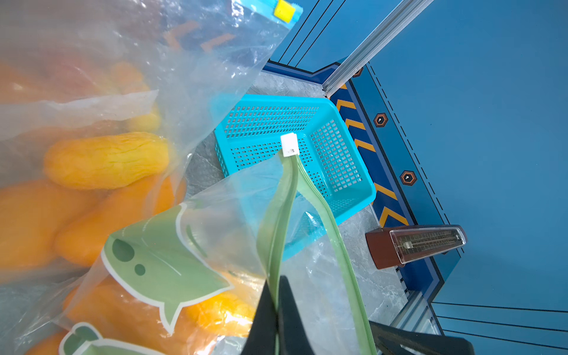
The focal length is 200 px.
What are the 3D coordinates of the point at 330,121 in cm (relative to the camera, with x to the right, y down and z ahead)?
(13.9, -13.1, 52.8)

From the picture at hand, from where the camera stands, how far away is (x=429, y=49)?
0.549 metres

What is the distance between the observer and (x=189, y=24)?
0.394 ft

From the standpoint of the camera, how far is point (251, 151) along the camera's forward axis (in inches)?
17.73

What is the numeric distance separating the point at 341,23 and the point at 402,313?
771mm

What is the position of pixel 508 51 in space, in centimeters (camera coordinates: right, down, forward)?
(51.4, -25.5, 44.3)

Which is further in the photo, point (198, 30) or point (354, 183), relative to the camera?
point (354, 183)

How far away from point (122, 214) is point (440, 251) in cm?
60.9

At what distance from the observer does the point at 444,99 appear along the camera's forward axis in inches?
21.11

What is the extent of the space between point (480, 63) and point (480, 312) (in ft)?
1.946

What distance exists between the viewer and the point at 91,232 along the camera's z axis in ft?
0.638

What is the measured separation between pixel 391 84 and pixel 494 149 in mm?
307

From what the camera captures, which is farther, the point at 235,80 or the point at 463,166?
the point at 463,166

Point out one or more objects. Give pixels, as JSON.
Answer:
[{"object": "green zipper strip", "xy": [278, 215]}, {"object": "white slider", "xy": [289, 145]}]

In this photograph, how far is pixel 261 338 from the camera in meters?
0.061

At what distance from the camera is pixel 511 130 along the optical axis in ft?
1.482

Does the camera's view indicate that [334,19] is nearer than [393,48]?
Yes

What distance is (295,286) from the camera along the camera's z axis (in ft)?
1.096
